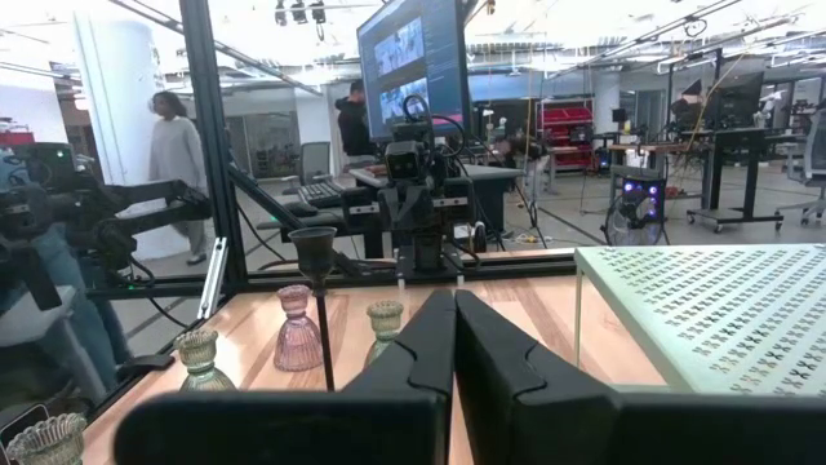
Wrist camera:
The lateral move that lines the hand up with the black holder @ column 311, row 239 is 7.6 centimetres to the left.
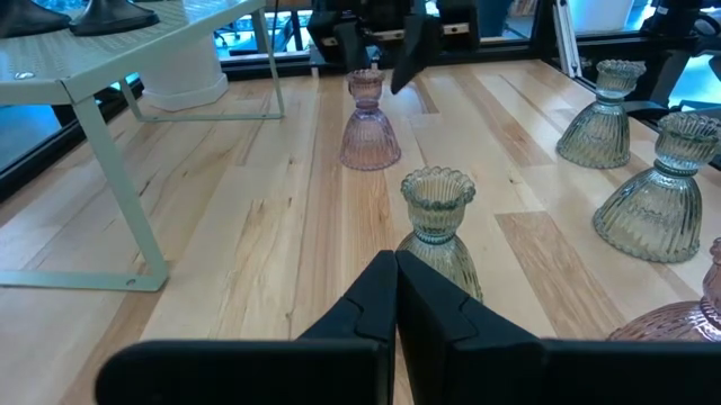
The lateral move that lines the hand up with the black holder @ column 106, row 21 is 22.3 centimetres to the left.
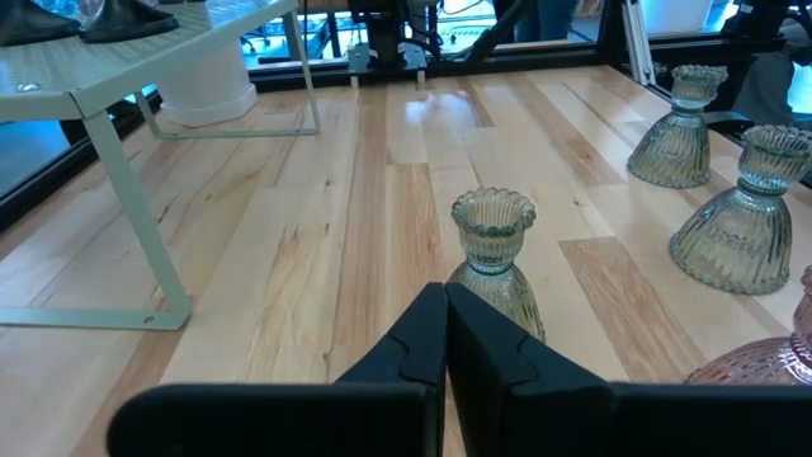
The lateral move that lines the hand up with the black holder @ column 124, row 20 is 22.3 centimetres to the left.
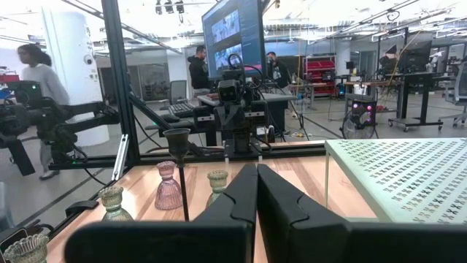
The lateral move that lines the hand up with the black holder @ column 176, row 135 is 7.7 centimetres to the left.
